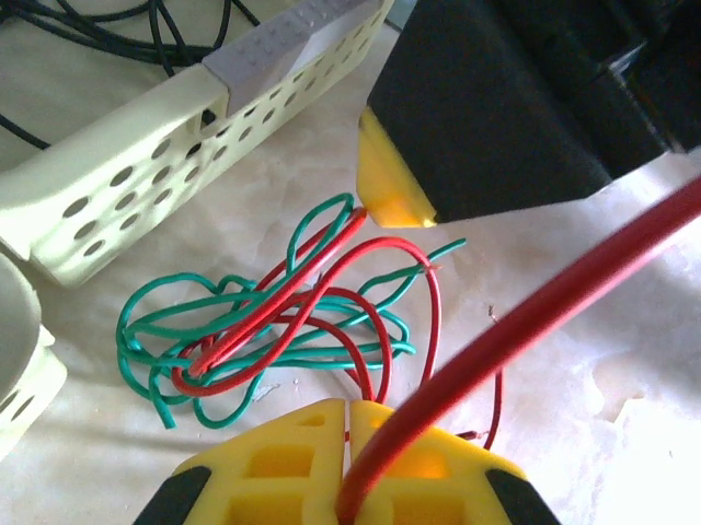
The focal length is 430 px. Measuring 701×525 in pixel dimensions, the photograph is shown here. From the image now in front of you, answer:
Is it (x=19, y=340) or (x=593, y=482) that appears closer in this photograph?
(x=19, y=340)

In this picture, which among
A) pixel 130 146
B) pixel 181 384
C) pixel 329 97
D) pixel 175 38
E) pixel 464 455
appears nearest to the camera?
pixel 464 455

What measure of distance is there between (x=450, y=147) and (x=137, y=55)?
15.7 cm

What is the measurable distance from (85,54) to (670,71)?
21.4 centimetres

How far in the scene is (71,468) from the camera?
0.445ft

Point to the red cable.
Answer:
(526, 328)

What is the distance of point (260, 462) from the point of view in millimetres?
71

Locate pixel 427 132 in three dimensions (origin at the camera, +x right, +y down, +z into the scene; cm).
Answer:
(2.0, -3.1, 10.0)

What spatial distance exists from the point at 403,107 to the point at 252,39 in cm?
4.7

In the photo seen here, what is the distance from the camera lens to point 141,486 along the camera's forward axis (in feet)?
0.458

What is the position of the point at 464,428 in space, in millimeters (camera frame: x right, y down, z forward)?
(52, 69, 183)

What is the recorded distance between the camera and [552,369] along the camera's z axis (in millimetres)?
209

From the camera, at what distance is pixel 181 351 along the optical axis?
148 millimetres

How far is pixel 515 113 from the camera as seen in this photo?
3.47 inches

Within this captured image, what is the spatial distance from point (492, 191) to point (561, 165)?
15 millimetres

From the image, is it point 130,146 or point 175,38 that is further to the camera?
point 175,38

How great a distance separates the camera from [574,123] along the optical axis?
0.288ft

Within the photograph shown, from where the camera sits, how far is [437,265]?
0.207 m

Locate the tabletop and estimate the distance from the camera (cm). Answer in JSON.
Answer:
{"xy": [613, 438], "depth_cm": 20.5}

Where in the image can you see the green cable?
(164, 317)
